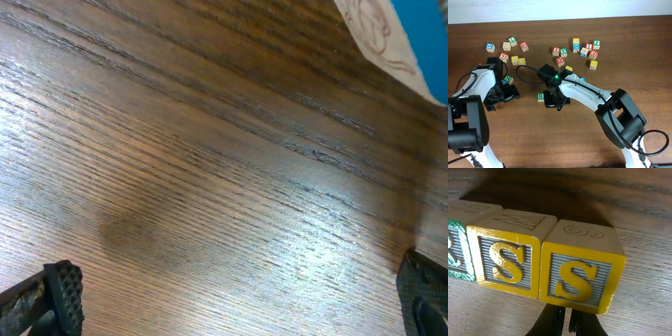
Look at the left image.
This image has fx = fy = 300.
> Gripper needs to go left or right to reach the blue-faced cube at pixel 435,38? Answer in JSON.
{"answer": "right"}
